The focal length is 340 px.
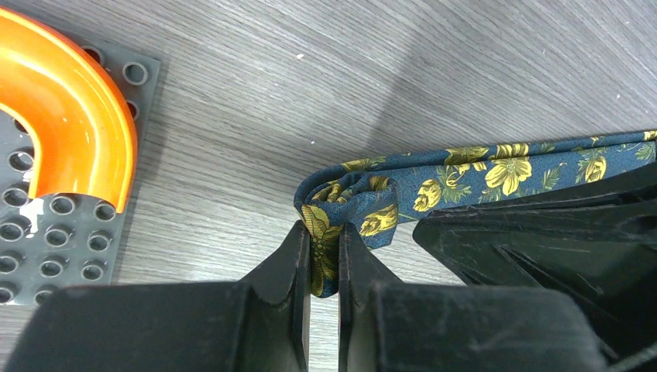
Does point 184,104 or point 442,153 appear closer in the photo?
point 184,104

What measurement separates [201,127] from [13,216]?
0.086 meters

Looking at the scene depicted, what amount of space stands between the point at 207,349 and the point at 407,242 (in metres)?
0.215

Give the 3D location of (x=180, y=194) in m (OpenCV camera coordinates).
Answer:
(-0.076, 0.003, 0.173)

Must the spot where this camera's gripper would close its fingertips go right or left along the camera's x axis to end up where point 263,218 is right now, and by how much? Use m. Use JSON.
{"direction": "left", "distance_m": 0.035}

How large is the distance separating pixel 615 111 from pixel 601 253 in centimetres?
23.2

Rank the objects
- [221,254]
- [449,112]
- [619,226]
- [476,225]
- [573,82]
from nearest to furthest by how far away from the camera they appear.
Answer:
[619,226] < [476,225] < [221,254] < [449,112] < [573,82]

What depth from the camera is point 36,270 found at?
151mm

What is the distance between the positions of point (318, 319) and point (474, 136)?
6.52 inches

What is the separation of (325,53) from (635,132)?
0.285m

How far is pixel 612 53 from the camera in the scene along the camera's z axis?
0.244m

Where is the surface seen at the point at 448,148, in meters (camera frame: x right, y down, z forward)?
(0.080, -0.026, 0.222)

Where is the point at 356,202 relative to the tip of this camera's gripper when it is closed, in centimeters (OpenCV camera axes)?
(1.3, -1.2, -1.5)

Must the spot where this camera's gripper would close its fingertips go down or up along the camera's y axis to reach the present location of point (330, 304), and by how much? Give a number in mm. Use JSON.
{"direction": "down", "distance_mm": 64}

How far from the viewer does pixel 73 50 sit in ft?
0.377

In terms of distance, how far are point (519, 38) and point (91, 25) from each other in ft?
0.767

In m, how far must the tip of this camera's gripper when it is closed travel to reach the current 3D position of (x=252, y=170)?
0.057

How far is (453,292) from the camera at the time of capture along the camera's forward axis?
34 millimetres

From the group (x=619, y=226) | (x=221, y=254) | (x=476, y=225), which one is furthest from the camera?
(x=221, y=254)

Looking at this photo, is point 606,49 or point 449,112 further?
point 606,49

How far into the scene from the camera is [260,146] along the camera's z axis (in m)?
0.178

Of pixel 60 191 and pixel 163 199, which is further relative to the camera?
pixel 163 199

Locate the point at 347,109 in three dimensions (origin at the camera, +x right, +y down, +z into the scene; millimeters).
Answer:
(11, -44, 188)

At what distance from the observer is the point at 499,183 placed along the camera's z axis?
227mm

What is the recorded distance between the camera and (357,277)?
0.274ft

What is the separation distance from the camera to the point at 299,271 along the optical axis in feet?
0.295

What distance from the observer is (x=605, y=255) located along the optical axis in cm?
10.5
